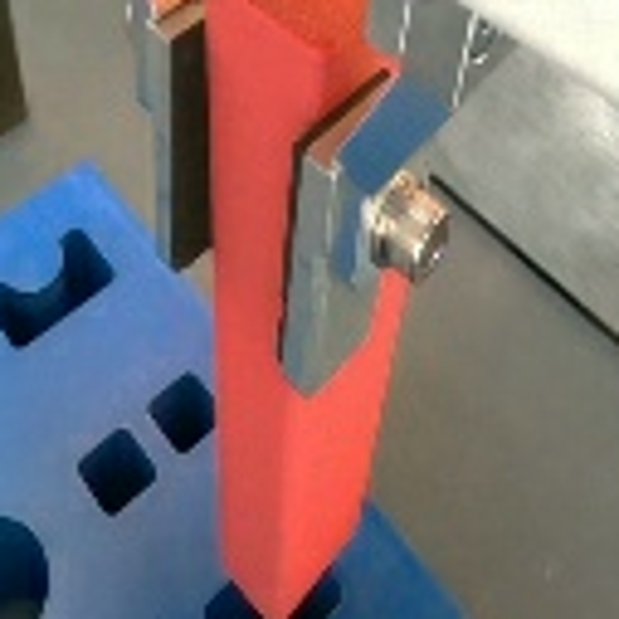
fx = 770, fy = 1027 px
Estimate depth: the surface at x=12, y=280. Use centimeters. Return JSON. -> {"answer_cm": 31.4}
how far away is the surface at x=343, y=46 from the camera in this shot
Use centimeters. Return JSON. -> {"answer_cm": 12.3}
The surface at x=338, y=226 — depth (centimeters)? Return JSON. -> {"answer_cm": 12.8}
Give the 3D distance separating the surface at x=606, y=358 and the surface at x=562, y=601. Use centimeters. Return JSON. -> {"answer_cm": 10.9}
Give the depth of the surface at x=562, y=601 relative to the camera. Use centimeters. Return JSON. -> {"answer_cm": 32.2}
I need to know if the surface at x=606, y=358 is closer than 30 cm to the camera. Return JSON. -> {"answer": false}
